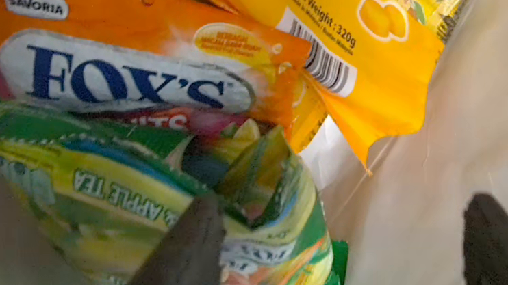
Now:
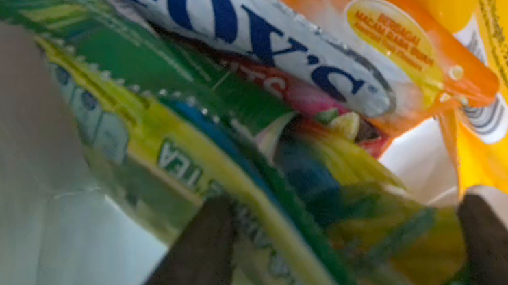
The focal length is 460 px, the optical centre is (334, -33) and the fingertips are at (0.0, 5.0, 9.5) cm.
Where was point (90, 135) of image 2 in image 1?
[30, 193]
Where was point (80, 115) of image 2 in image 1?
[18, 182]
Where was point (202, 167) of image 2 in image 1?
[105, 176]
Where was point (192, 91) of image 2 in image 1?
[89, 128]
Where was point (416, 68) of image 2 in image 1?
[250, 56]
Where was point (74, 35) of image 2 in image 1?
out of view
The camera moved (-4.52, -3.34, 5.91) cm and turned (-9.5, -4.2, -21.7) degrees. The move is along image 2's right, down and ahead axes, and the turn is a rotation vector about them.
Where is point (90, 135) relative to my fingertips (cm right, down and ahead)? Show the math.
Match in image 1: (30, 193)
Lens distortion: small
With the camera's turn undone = (30, 193) rotated by (9.5, 4.2, 21.7) degrees = (45, -10)
Parallax in y = -10 - 135 = -145 px
Pixels from centre = -10 - (-33) = 23 px
Depth = (focal length · move down - pixels from centre · move ahead) / parallax = (460 · (-3.34) - 23 · 5.91) / (-145) = (-1536.4 - 135.93) / (-145) = -1672.33 / (-145) = 11.5 cm
Right of the camera ≈ -6.1 cm
Down from the camera ≈ 4.0 cm
Offset = (right, down, depth) - fingertips = (-6.1, 4.0, 11.5) - (0.0, 5.0, 9.5) = (-6.1, -1.0, 2.0) cm
Is that point where the fingertips would close? no
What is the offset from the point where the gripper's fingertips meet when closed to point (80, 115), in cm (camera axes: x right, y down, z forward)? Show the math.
Match in image 1: (18, 182)
Lens distortion: small
With the camera's turn undone = (18, 182) rotated by (9.5, 4.2, 21.7) degrees = (38, -23)
Parallax in y = -23 - 115 = -138 px
Pixels from centre = -23 - (-33) = 10 px
Depth = (focal length · move down - pixels from centre · move ahead) / parallax = (460 · (-3.34) - 10 · 5.91) / (-138) = (-1536.4 - 59.1) / (-138) = -1595.5 / (-138) = 11.6 cm
Right of the camera ≈ -6.4 cm
Down from the camera ≈ 3.5 cm
Offset = (right, down, depth) - fingertips = (-6.4, 3.5, 11.6) - (0.0, 5.0, 9.5) = (-6.4, -1.5, 2.1) cm
Is that point where the fingertips would close? no
